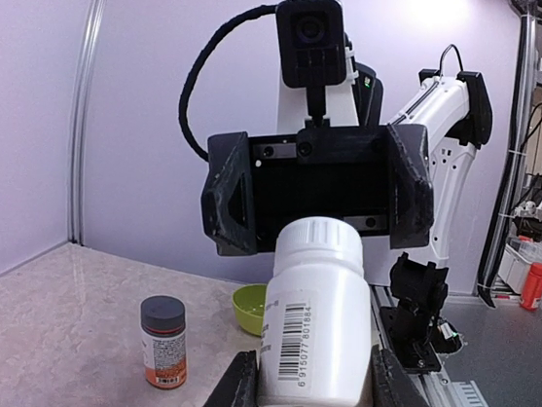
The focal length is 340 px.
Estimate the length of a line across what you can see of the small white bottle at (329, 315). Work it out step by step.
Physical size ≈ 3.0 cm
Opposite edges: (264, 315), (370, 315)
Size in pixels = 370 - 264 = 106 px
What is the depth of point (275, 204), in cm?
18.9
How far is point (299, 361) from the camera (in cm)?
7.7
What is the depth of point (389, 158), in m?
0.169
